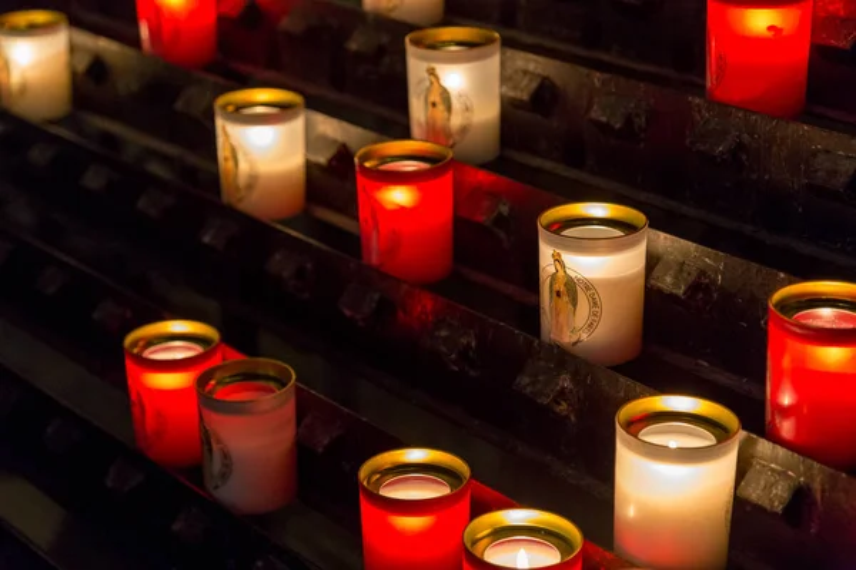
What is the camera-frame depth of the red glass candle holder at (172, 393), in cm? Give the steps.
Opposite edges: (172, 319), (172, 466)
Real size across the view ~ 8.6 cm
Size in the image = 466 - 319 = 147 px
Focal length ~ 3090 px
Distance = focal length * real size / size in the image = 3090 * 8.6 / 147 = 180.8 cm
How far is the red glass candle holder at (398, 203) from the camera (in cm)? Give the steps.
Opposite edges: (404, 139), (404, 280)
Real size across the view ~ 8.4 cm
Size in the image = 280 - 139 = 141 px
Distance = focal length * real size / size in the image = 3090 * 8.4 / 141 = 184.1 cm
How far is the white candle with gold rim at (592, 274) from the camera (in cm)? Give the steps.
Opposite edges: (592, 202), (593, 362)
Real size across the view ~ 9.0 cm
Size in the image = sqrt((593 - 592)**2 + (362 - 202)**2) = 160 px
Distance = focal length * real size / size in the image = 3090 * 9.0 / 160 = 173.8 cm
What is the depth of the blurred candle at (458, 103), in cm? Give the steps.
Opposite edges: (455, 26), (456, 159)
Real size across the view ~ 8.1 cm
Size in the image = sqrt((456 - 455)**2 + (159 - 26)**2) = 133 px
Distance = focal length * real size / size in the image = 3090 * 8.1 / 133 = 188.2 cm
